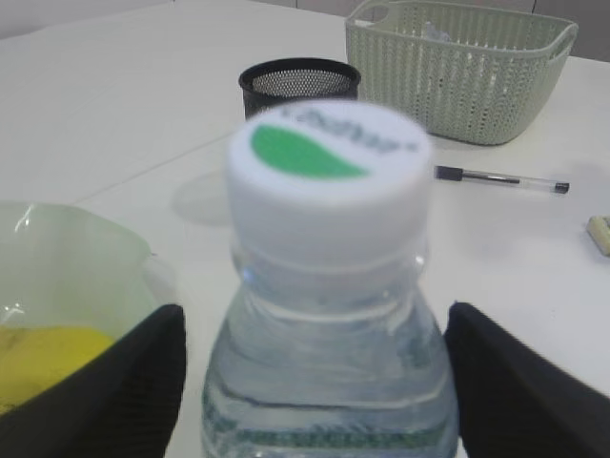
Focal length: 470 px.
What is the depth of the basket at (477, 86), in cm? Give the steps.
Real size ≈ 20.3 cm
Opposite edges: (347, 56), (554, 86)
Size in the image = sqrt((554 - 347)^2 + (86 - 56)^2) = 209 px
Depth = focal length * real size / size in the image = 470 * 20.3 / 209 = 45.7 cm
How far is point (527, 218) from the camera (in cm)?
35.9
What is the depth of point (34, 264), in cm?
27.8
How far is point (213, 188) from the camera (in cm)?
40.1
